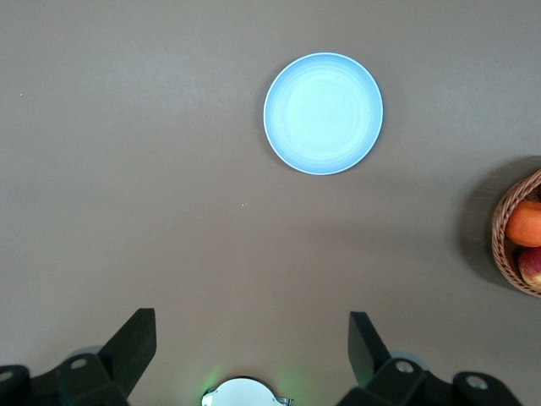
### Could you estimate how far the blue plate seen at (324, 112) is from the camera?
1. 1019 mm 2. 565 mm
2. 565 mm

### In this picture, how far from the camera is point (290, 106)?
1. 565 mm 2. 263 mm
1. 565 mm

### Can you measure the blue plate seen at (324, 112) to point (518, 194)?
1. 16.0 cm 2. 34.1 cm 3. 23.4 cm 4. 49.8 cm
2. 34.1 cm

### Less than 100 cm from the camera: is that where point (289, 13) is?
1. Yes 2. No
1. Yes

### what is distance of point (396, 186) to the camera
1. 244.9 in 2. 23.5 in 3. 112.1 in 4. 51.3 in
2. 23.5 in

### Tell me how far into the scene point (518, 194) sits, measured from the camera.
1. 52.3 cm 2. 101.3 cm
1. 52.3 cm

